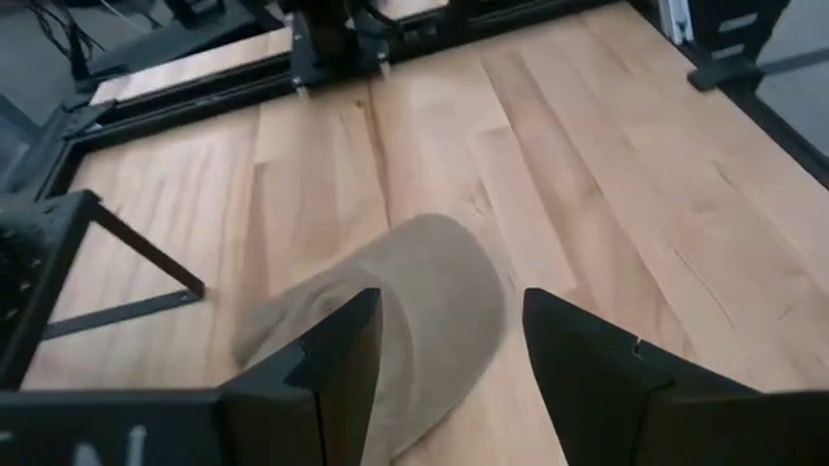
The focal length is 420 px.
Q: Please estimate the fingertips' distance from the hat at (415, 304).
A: 16.6cm
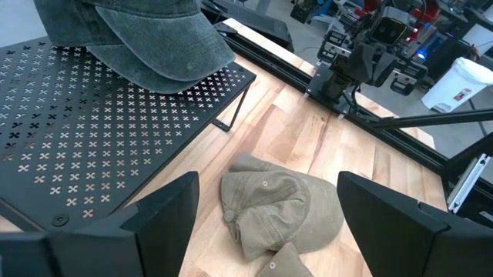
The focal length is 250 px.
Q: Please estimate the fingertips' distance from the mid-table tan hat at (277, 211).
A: 25.7cm
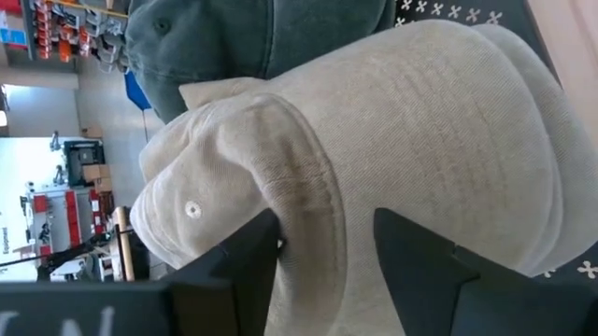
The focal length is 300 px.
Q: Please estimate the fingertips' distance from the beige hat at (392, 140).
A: 3.7cm
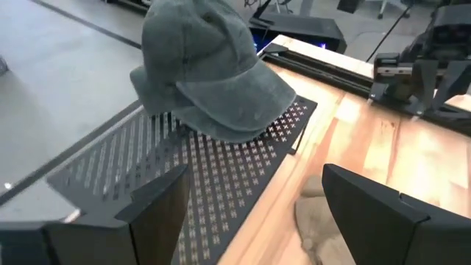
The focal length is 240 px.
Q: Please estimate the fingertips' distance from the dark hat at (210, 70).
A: 22.2cm
